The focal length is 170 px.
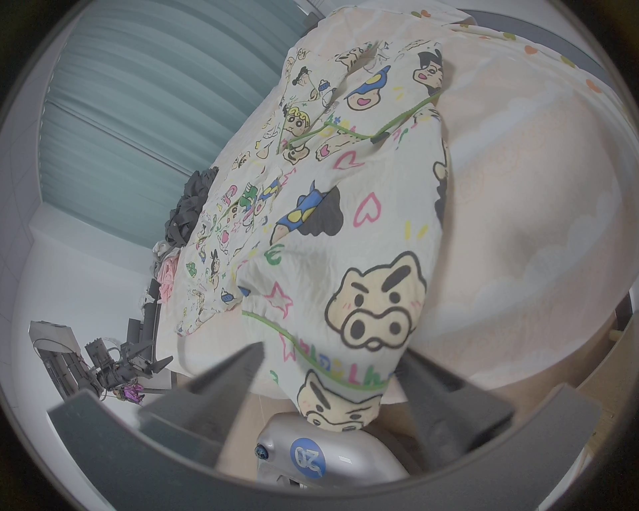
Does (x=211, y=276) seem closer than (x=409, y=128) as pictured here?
No

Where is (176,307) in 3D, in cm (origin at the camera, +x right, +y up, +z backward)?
(-49.2, -17.7, -47.6)

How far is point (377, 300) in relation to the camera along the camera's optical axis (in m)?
0.07

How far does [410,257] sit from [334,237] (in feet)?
0.15

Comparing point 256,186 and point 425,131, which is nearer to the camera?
point 425,131

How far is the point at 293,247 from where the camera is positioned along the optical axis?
117 millimetres

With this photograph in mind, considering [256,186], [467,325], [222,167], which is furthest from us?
[222,167]

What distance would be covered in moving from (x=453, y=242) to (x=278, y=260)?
3.82 inches

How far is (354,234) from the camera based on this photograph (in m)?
0.10

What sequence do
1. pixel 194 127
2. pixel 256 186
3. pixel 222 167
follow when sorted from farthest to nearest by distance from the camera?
pixel 194 127, pixel 222 167, pixel 256 186

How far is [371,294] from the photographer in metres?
0.08

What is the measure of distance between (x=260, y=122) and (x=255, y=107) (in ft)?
3.29

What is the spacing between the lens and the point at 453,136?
73 millimetres

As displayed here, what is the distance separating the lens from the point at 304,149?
0.17 meters

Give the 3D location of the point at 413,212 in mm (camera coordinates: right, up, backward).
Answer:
(46, 21, -76)

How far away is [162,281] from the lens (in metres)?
0.69

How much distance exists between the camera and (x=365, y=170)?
101mm

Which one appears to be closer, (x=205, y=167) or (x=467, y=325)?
(x=467, y=325)

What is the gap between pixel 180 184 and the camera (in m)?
1.43

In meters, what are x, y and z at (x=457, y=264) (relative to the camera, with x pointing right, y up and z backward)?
(0.066, -0.004, -0.068)

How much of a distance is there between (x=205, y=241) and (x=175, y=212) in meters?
0.53

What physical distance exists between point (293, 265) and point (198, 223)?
0.67 meters

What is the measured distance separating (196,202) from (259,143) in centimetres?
49.0
